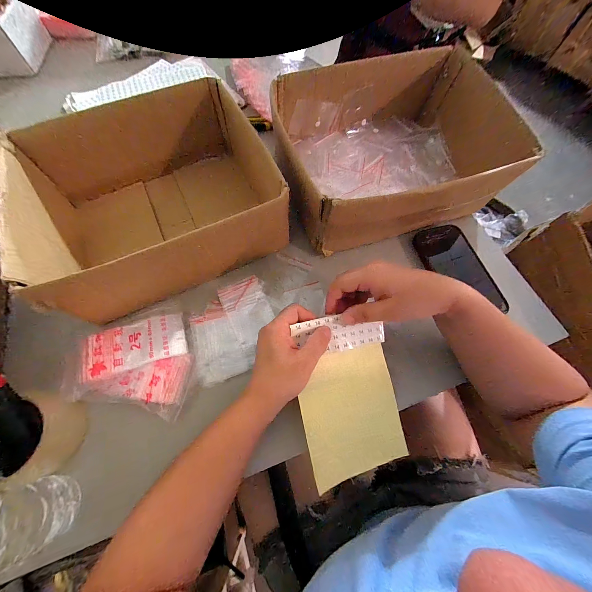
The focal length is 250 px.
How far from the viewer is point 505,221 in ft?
3.32

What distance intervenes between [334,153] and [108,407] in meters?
0.52

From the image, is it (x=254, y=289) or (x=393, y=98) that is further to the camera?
(x=393, y=98)

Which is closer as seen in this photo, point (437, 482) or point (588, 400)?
point (588, 400)

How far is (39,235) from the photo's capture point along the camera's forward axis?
1.043 feet

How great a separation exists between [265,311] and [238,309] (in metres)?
0.04

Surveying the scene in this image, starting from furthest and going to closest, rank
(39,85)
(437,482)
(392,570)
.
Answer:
(39,85) > (437,482) > (392,570)

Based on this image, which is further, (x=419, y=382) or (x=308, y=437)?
(x=419, y=382)

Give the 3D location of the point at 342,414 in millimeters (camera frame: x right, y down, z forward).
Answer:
(57, 145, 310)

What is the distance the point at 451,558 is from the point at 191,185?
1.953 ft

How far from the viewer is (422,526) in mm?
252

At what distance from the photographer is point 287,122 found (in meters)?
0.44

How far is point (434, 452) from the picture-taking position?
0.45 metres

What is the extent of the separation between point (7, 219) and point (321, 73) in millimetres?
472

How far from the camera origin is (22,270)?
26.5 centimetres

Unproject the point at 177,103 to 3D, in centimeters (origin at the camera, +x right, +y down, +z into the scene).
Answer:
(-18.7, -30.3, 39.8)

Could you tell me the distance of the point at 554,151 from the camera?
70.91 inches

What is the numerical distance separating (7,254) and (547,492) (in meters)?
0.55

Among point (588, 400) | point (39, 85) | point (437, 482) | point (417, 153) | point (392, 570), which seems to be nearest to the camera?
point (392, 570)

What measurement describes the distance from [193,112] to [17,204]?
27.4 centimetres

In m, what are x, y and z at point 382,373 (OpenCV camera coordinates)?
(0.111, 0.100, 0.325)

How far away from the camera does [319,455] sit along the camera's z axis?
0.29 meters

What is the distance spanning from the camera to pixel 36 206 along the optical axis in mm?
336
